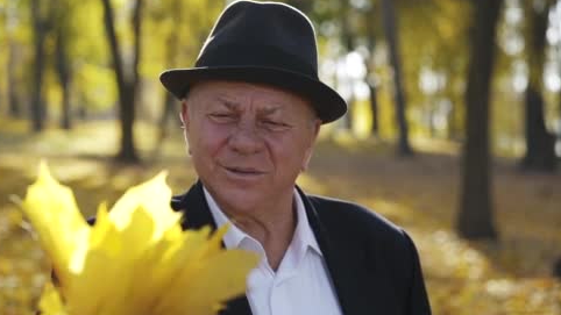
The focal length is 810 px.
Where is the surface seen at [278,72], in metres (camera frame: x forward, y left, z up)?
(2.32, 0.01, 0.24)

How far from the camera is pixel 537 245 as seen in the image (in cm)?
1385

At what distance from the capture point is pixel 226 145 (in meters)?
2.36

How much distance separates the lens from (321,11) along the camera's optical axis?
92.9 ft

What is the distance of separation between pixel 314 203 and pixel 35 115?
3455cm

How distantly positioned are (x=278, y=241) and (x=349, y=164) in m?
22.4

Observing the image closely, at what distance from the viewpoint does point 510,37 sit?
26.2 m

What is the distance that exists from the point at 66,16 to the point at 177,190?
20642 mm

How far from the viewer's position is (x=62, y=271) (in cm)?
112

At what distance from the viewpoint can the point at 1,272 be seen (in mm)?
9595

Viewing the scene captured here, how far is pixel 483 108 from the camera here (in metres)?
13.6

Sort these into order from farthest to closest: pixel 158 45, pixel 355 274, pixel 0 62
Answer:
pixel 0 62 → pixel 158 45 → pixel 355 274

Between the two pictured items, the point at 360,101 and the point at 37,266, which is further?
the point at 360,101

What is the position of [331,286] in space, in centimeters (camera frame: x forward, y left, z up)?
(256, -16, -41)

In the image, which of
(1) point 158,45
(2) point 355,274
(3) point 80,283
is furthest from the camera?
(1) point 158,45

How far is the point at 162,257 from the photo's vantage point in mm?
1118

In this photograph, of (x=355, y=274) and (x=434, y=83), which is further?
(x=434, y=83)

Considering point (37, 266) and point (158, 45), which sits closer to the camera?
point (37, 266)

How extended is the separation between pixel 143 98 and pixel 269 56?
198ft

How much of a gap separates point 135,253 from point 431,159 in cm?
2564

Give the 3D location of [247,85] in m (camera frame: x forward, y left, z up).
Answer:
(2.36, 0.10, 0.21)

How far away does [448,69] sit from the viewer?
3254cm

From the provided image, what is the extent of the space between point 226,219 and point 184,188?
1481 cm
